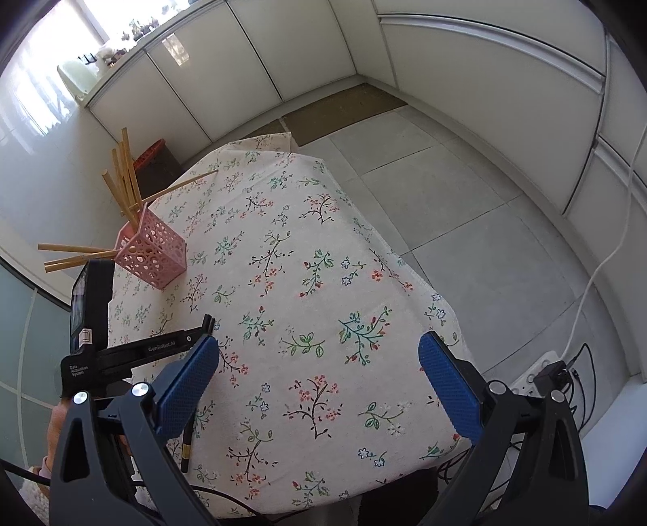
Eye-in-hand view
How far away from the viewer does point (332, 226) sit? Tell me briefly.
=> Somewhere near 27.6 cm.
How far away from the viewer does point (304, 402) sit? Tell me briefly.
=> Somewhere near 19.4 cm.
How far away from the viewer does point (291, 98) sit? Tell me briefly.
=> Somewhere near 101.2 cm.
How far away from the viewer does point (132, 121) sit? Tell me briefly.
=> Somewhere near 78.2 cm.
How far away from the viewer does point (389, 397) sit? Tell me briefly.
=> Somewhere near 17.3 cm.
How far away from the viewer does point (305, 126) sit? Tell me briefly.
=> Somewhere near 95.8 cm.
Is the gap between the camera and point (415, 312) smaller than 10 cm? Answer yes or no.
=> no
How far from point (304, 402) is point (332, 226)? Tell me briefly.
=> About 18.4 cm, straight-line.
